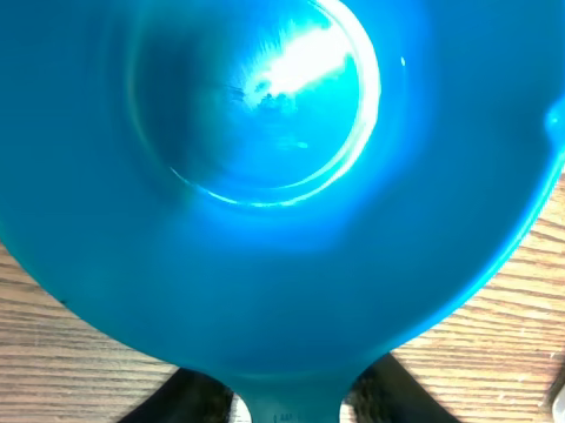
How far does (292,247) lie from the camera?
96 mm

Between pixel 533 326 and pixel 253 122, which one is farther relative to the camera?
pixel 533 326

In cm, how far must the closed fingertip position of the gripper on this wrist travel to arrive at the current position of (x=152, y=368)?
5.3

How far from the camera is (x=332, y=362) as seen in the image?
7.0cm

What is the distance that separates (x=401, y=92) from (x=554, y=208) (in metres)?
0.068

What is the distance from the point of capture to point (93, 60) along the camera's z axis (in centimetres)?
8.4

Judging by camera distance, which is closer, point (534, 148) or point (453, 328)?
point (534, 148)

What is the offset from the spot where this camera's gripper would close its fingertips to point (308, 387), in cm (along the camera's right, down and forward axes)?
(0.2, -0.2, -2.6)

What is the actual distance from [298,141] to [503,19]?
52 mm

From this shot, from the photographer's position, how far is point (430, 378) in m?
0.137

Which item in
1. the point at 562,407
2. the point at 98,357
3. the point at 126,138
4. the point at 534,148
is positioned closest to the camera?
the point at 534,148

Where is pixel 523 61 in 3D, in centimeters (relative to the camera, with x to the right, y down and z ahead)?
(4.2, -2.6, 6.4)

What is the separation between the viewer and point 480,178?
0.072 m

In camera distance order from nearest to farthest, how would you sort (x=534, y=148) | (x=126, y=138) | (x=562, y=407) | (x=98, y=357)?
(x=534, y=148), (x=126, y=138), (x=98, y=357), (x=562, y=407)

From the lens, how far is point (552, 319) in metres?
0.133

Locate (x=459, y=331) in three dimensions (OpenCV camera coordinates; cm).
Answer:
(6.2, 4.2, 13.0)

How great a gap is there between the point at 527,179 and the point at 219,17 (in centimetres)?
7.4

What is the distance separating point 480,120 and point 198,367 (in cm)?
7.1

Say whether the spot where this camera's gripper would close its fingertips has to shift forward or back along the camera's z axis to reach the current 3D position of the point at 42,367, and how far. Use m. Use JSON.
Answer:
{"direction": "forward", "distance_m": 0.021}

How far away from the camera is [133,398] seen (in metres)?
0.124

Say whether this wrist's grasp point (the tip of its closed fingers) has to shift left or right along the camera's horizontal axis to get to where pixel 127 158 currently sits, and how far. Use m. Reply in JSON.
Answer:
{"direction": "left", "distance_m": 0.039}

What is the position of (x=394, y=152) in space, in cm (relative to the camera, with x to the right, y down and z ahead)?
(2.8, -1.5, 9.5)

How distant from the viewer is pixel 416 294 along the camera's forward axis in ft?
0.239

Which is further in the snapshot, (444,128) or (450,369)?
(450,369)

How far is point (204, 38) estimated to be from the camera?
91 millimetres

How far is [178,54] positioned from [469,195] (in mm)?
73
